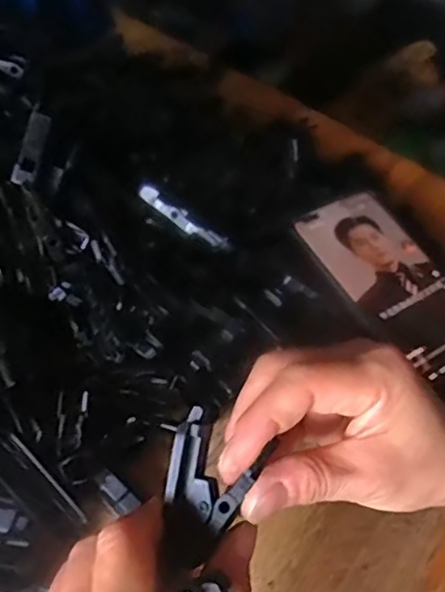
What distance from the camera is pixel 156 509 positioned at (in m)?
0.228

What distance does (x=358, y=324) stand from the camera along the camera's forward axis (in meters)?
0.390

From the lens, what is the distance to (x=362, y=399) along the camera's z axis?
23.1 centimetres

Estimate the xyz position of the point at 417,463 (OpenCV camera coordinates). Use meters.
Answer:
(0.078, 0.068, 0.237)

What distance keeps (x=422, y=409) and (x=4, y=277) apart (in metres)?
0.216

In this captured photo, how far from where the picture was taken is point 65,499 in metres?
0.316

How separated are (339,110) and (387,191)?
2.630 feet

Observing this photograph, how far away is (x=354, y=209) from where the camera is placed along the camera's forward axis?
1.475 ft

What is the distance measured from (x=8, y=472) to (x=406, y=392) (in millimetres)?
191

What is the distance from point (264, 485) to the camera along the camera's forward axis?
0.224 m

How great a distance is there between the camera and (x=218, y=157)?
1.511ft

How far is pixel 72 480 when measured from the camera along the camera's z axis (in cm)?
31.8

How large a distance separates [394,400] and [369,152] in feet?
1.150

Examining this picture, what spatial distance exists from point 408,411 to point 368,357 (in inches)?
1.06

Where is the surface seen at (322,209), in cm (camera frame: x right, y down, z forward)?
(7.4, -6.1, 44.8)

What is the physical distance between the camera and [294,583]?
0.991 ft

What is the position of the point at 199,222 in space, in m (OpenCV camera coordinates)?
(-0.011, -0.043, 0.391)
